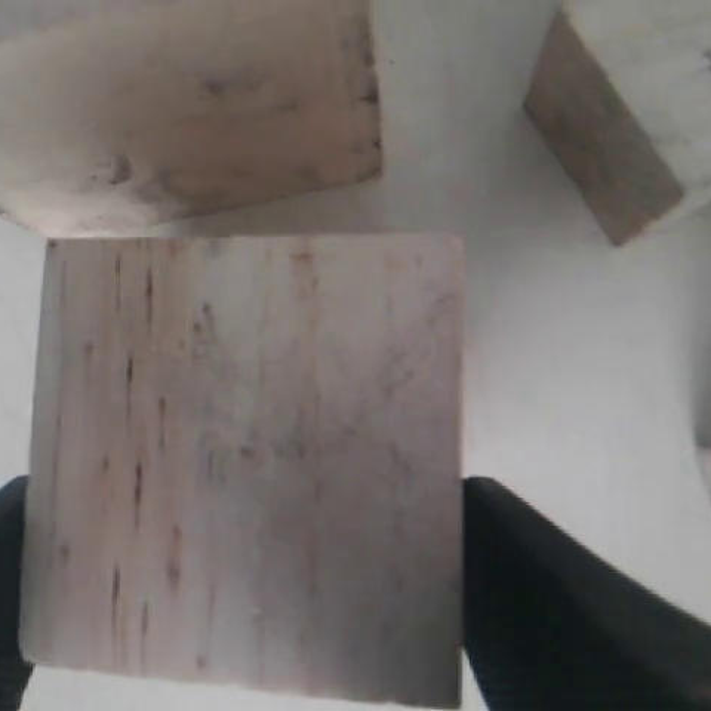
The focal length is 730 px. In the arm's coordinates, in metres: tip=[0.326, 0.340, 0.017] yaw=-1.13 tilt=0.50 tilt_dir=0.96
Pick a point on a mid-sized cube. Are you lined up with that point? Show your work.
Mid-sized cube: at (246, 459)
Where the gripper would land: (260, 530)
Gap right in the image: about 0.004 m
Gap up in the image: about 0.014 m
Image right, in the arm's axes = (cos(yaw), sin(yaw)) = (cos(-1.13), sin(-1.13)) = (0.427, -0.904)
Image up, in the arm's axes = (-sin(yaw), cos(yaw)) = (0.904, 0.427)
Move = gap right * image right + gap up * image up = 0.004 * (0.427, -0.904) + 0.014 * (0.904, 0.427) = (0.014, 0.002) m
Goal = tip + move = (0.326, 0.340) + (0.014, 0.002) = (0.340, 0.342) m
Length of the move = sqrt(0.014^2 + 0.002^2) = 0.014 m
Lined up (within 0.02 m)? 0.014 < 0.02, so yes
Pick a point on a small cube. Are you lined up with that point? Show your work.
Small cube: at (639, 105)
Where the gripper would land: (260, 530)
Gap right in the image: about 0.058 m
Gap up in the image: about 0.067 m
Image right, in the arm's axes = (cos(yaw), sin(yaw)) = (cos(-1.13), sin(-1.13)) = (0.427, -0.904)
Image up, in the arm's axes = (-sin(yaw), cos(yaw)) = (0.904, 0.427)
Move = gap right * image right + gap up * image up = 0.058 * (0.427, -0.904) + 0.067 * (0.904, 0.427) = (0.085, -0.024) m
Goal = tip + move = (0.326, 0.340) + (0.085, -0.024) = (0.411, 0.316) m
Length of the move = sqrt(0.085^2 + (-0.024)^2) = 0.088 m
Lined up (within 0.02 m)? 0.088 >= 0.02, so no
